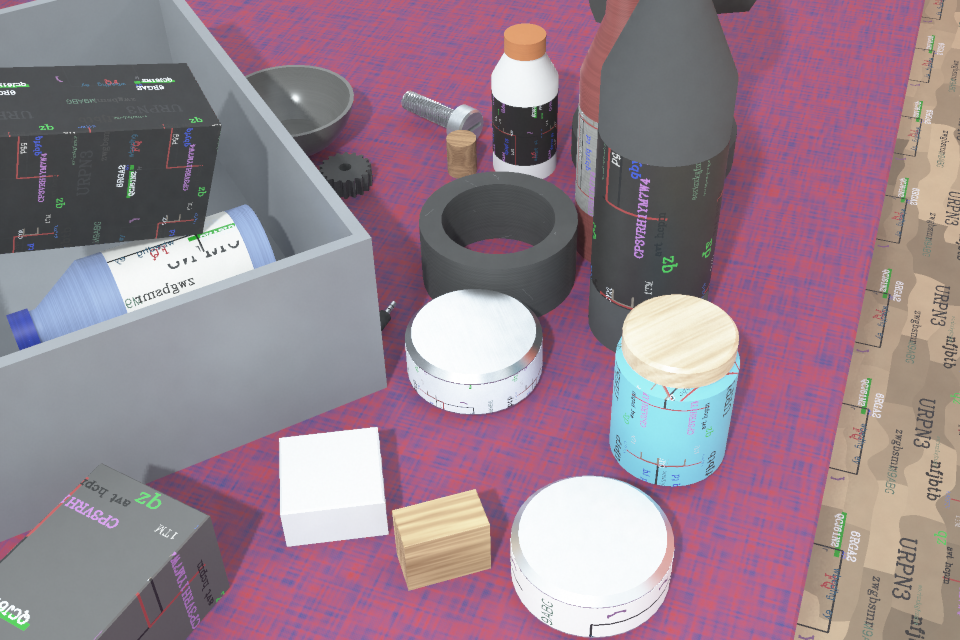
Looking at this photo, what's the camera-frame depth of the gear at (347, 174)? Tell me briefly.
90.1 cm.

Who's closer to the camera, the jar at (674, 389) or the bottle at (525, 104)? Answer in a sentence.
That's the jar.

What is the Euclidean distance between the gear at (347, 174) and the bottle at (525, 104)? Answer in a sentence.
It's about 14.3 cm.

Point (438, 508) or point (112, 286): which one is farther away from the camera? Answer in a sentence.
Point (112, 286), it's more distant.

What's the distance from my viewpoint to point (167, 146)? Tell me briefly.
Maybe 70.0 cm.

